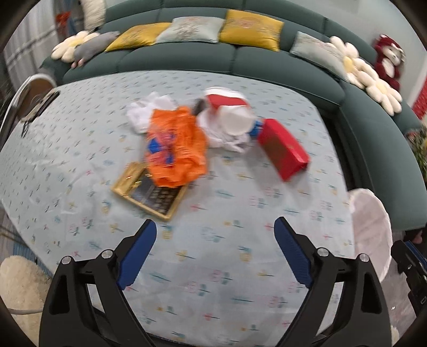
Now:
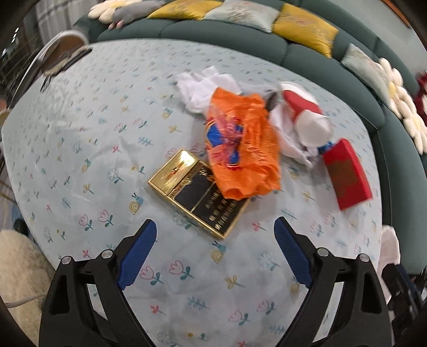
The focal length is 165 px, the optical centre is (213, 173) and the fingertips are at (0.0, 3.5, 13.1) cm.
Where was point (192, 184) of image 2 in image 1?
[143, 184]
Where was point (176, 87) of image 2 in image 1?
[127, 116]
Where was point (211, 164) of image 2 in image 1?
[149, 166]
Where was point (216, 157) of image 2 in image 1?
[155, 160]
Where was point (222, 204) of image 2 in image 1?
[164, 194]
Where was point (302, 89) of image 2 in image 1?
[229, 89]
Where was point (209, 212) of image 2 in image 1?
[155, 201]
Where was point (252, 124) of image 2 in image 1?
[182, 130]
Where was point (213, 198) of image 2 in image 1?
[157, 191]
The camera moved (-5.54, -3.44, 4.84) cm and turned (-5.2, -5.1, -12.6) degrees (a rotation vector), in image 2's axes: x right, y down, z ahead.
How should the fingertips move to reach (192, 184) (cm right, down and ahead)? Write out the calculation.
In image 1: (143, 184)
Lens distortion: too large to triangulate
Depth ≈ 16.2 cm
Right of the camera = (x − centre x) × depth / focal length = (192 − 213) × 16.2 / 165 = -2.1 cm
Down from the camera = (y − centre y) × depth / focal length = (184 − 173) × 16.2 / 165 = 1.1 cm
Offset = (right, down, depth) − fingertips = (-2.1, 1.1, 16.2) − (0.0, 3.5, 13.1) = (-2.1, -2.4, 3.1) cm
Between the fingers? no
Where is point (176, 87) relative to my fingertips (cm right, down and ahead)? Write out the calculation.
In image 1: (127, 116)
Lens distortion: too large to triangulate
Depth ≈ 25.4 cm
Right of the camera ≈ -6.5 cm
Down from the camera ≈ -15.0 cm
Offset = (right, down, depth) − fingertips = (-6.5, -15.0, 25.4) − (0.0, 3.5, 13.1) = (-6.5, -18.5, 12.3) cm
Between the fingers? no
